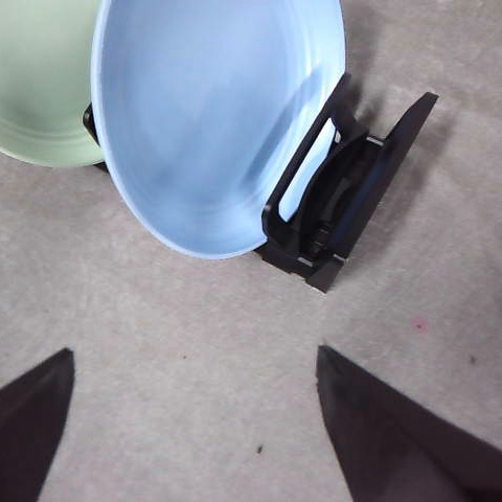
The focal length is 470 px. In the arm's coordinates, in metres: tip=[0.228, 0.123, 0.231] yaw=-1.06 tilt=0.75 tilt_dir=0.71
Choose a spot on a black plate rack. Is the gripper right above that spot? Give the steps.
Black plate rack: at (309, 246)
Spot straight below the gripper: (245, 403)
Offset right in the picture ~ 0.047 m
Offset up in the picture ~ 0.100 m
Picture right, in the arm's axes = (cos(yaw), sin(yaw)) = (cos(-1.06), sin(-1.06)) = (0.489, -0.872)
Picture up, in the arm's axes = (-sin(yaw), cos(yaw)) = (0.872, 0.489)
Move = offset right * picture right + offset up * picture up = 0.047 * (0.489, -0.872) + 0.100 * (0.872, 0.489) = (0.110, 0.008) m
New position = tip + move = (0.228, 0.123) + (0.110, 0.008) = (0.338, 0.131) m
Length of the move = sqrt(0.110**2 + 0.008**2) = 0.110 m
Lined up (within 0.02 m)? 0.110 >= 0.02, so no
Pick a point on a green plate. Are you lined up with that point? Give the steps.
Green plate: at (4, 65)
Spot straight below the gripper: (245, 403)
Offset right in the picture ~ -0.145 m
Offset up in the picture ~ 0.205 m
Picture right, in the arm's axes = (cos(yaw), sin(yaw)) = (cos(-1.06), sin(-1.06)) = (0.489, -0.872)
Picture up, in the arm's axes = (-sin(yaw), cos(yaw)) = (0.872, 0.489)
Move = offset right * picture right + offset up * picture up = -0.145 * (0.489, -0.872) + 0.205 * (0.872, 0.489) = (0.108, 0.227) m
New position = tip + move = (0.228, 0.123) + (0.108, 0.227) = (0.336, 0.350) m
Length of the move = sqrt(0.108**2 + 0.227**2) = 0.251 m
Lined up (within 0.02 m)? 0.251 >= 0.02, so no
